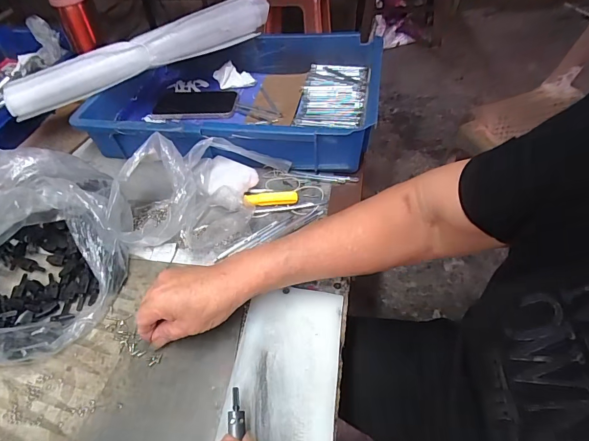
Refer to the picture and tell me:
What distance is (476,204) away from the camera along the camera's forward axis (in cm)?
29.7

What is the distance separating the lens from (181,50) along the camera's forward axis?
57.4 cm

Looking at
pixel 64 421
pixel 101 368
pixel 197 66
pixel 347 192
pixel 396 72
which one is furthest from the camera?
pixel 396 72

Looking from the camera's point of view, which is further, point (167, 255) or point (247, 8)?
point (247, 8)

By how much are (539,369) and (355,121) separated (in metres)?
0.406

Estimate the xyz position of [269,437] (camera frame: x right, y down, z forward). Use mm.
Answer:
(-21, 176, 301)

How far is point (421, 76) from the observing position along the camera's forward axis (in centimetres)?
171.3

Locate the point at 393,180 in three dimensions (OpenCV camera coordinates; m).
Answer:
(0.363, -0.149, 1.437)

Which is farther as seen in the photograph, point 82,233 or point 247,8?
point 247,8

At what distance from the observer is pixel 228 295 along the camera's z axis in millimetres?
328

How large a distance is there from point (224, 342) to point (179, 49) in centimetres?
45.3

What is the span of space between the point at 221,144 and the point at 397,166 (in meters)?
1.071

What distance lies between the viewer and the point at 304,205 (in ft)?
1.565

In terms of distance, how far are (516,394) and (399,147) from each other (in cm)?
133.5

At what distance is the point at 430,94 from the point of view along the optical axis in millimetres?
1614

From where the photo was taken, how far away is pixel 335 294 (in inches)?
15.32

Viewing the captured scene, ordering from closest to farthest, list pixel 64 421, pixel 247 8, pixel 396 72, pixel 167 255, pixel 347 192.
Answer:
pixel 64 421 → pixel 167 255 → pixel 347 192 → pixel 247 8 → pixel 396 72

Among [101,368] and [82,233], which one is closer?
[101,368]

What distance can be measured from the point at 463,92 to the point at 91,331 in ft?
5.392

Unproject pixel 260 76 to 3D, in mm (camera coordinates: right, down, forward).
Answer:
(-65, -266, 684)

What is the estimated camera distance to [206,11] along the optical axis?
22.52 inches

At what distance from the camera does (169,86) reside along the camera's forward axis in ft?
2.285

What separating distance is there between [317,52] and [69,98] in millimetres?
397
